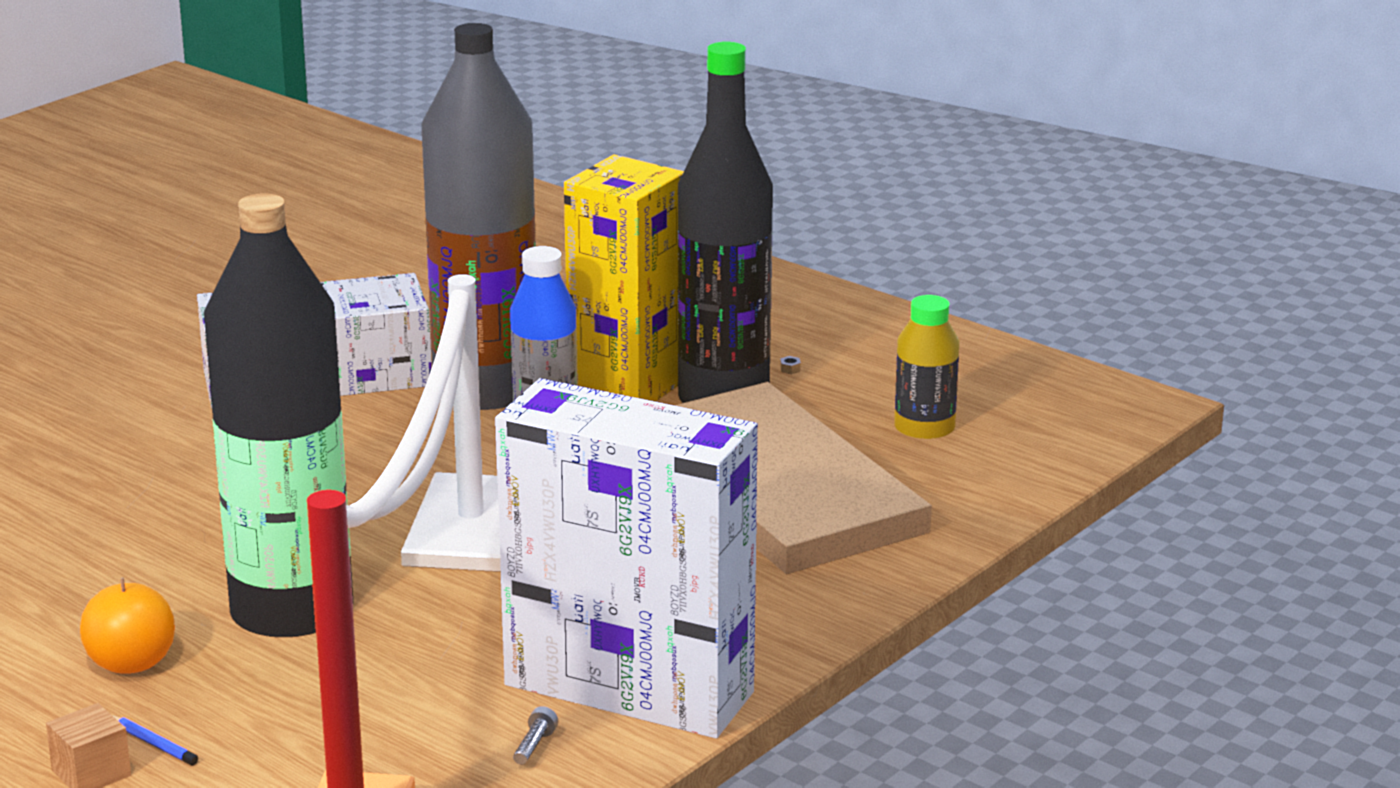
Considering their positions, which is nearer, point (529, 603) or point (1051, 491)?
point (529, 603)

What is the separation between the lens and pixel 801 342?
2.321 metres

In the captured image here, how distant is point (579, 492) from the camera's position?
5.706 ft

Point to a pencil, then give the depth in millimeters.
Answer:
[159,741], 1760 millimeters

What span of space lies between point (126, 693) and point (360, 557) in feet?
0.754

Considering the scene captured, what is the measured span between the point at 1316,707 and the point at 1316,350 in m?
1.019

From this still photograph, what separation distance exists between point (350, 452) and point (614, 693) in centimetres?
43.3

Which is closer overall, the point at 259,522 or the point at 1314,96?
the point at 259,522

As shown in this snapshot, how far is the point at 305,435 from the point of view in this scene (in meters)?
1.825

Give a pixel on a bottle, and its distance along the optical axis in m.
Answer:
(478,201), 2.122 m

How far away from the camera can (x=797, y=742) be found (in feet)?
10.467

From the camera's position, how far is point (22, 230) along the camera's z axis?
2534 millimetres

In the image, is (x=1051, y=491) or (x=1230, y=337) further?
(x=1230, y=337)

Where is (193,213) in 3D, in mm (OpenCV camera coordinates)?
(-483, -172, 2572)

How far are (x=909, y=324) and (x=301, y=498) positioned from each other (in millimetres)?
544

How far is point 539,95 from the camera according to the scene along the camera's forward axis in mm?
5151

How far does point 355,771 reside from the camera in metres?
1.637

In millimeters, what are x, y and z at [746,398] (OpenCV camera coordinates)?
(37, 4, 2169)

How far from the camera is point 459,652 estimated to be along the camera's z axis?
1872 millimetres
